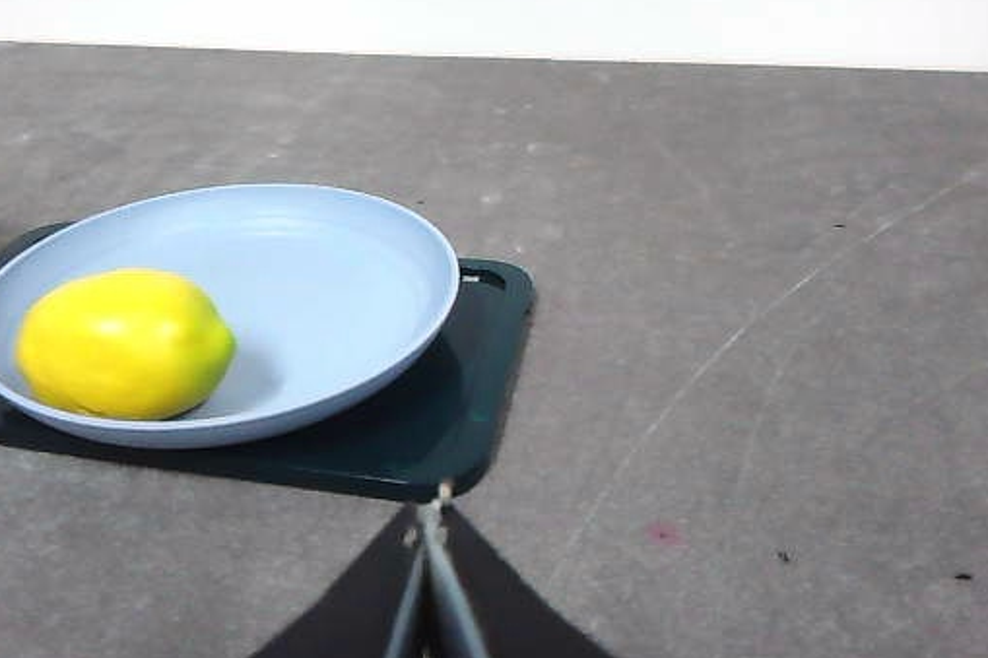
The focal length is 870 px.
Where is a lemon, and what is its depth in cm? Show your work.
Pixel: (132, 344)
Edge pixels: (16, 343), (233, 343)
Size in pixels = 233 − 16 = 217 px
Real size ≈ 7.6 cm
Depth = focal length × real size / size in pixels = 870 × 7.6 / 217 = 30.5 cm
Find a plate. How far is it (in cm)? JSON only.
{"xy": [330, 282], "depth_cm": 40.4}
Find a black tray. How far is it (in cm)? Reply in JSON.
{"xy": [431, 426], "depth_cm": 32.7}
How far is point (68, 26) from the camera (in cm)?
80.1
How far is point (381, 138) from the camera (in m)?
0.592
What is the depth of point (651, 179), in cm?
52.4
